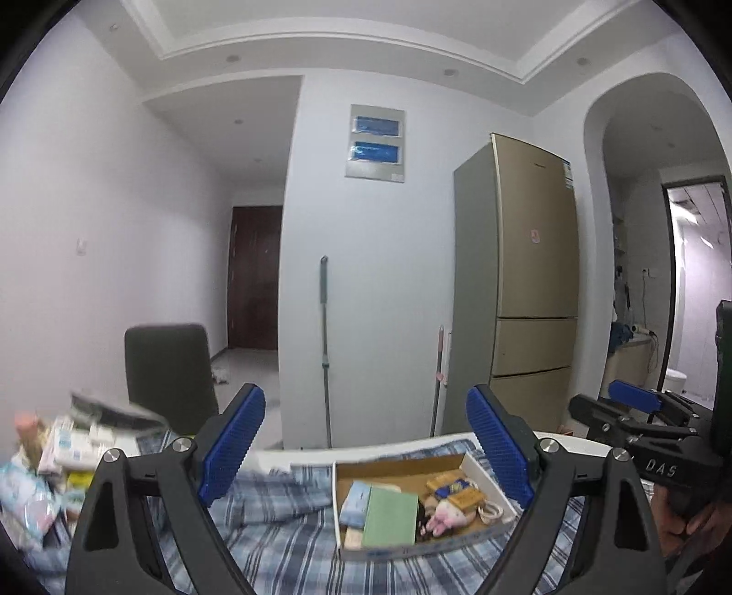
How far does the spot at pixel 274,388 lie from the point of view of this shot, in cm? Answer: 270.4 centimetres.
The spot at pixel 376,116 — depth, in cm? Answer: 138.0 centimetres.
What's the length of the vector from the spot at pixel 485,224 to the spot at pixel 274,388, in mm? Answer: 2453 millimetres.
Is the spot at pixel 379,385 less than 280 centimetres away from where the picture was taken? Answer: Yes.
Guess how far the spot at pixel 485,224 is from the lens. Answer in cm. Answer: 114.7 centimetres.
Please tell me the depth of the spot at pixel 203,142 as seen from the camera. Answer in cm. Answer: 211.2 centimetres.
